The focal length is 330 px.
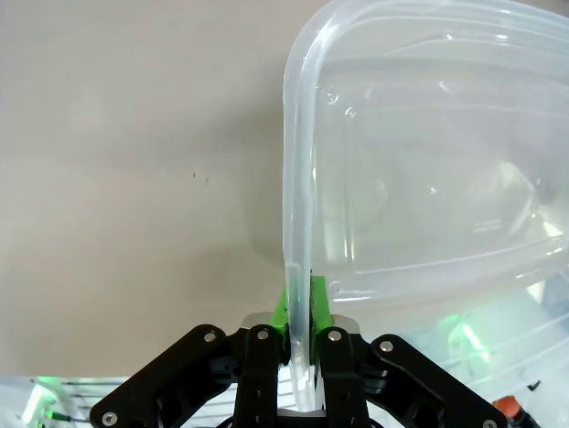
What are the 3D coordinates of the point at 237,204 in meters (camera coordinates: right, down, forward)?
(-0.030, -0.006, 0.211)

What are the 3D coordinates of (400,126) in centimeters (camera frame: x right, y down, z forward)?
(7.5, -5.7, 20.2)

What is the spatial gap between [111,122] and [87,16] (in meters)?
0.08

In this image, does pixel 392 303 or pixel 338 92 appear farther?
pixel 392 303

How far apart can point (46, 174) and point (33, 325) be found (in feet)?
0.47

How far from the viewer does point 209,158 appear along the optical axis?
20.0 centimetres

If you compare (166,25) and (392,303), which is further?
(392,303)

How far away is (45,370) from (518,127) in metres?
0.47

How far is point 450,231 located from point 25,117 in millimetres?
323

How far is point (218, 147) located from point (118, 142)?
6.6 centimetres

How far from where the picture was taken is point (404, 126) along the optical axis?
0.20 m

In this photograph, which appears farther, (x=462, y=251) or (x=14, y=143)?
(x=462, y=251)

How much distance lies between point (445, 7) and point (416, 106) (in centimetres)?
7.9

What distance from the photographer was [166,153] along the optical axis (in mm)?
196

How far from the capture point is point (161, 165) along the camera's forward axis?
0.20 metres

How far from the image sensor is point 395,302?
243mm

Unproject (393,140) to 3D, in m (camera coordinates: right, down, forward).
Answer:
(0.071, -0.048, 0.205)

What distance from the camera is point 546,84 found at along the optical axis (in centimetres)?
20.1

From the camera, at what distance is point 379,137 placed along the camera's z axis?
0.668 ft

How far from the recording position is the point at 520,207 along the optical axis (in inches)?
9.16

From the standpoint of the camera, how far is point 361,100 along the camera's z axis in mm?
195
